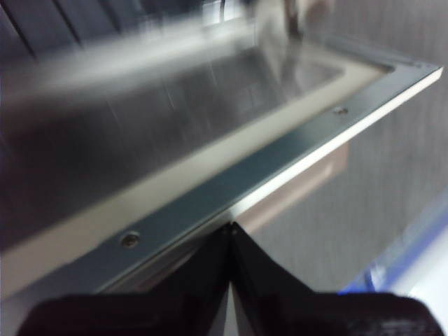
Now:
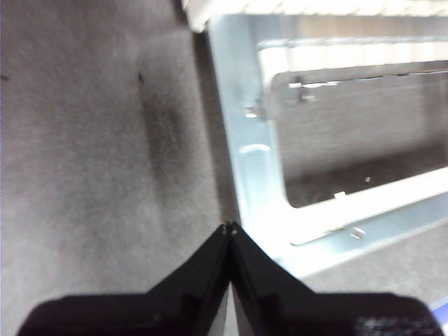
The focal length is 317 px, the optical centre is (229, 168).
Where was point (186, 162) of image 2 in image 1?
out of view
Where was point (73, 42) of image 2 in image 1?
out of view
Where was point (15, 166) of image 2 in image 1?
out of view
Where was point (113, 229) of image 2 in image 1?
out of view
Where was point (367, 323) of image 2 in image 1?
on the gripper
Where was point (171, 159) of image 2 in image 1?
out of view
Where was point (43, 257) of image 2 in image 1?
out of view
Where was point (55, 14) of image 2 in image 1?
out of view
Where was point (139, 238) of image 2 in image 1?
out of view
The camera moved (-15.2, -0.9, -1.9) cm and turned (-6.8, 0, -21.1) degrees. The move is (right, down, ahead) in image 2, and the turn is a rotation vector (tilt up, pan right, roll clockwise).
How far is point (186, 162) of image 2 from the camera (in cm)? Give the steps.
Match in image 1: out of view, so can't triangulate
Estimated depth ≈ 21.4 cm
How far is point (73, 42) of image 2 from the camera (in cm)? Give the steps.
Match in image 1: out of view, so can't triangulate
Estimated depth ≈ 18.6 cm
